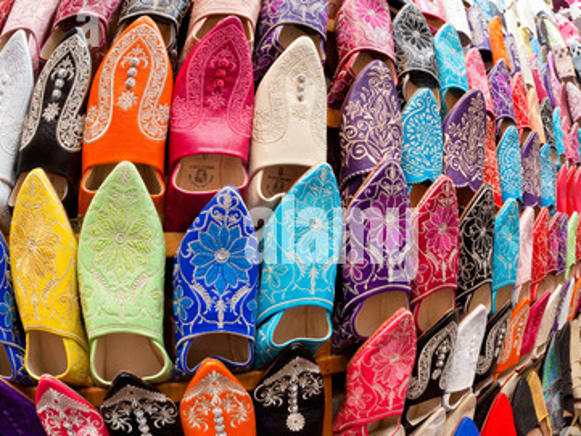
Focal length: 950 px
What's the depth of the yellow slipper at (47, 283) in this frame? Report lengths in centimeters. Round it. 94 cm.
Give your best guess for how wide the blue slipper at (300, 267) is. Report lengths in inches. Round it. 3 in.
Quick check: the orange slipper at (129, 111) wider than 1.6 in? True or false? True.
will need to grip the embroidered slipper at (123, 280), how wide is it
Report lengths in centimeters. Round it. 8 cm.
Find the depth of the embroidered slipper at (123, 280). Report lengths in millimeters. 935 mm.
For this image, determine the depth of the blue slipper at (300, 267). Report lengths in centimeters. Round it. 98 cm.
